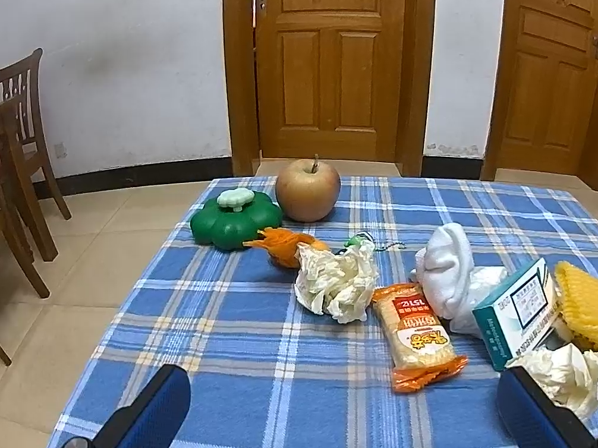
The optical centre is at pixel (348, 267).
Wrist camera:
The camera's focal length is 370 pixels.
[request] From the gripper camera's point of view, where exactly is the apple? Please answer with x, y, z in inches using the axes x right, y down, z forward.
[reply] (-1.5, -3.1, 14.3)
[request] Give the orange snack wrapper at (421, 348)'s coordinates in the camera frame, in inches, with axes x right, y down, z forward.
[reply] (1.9, 2.1, 8.9)
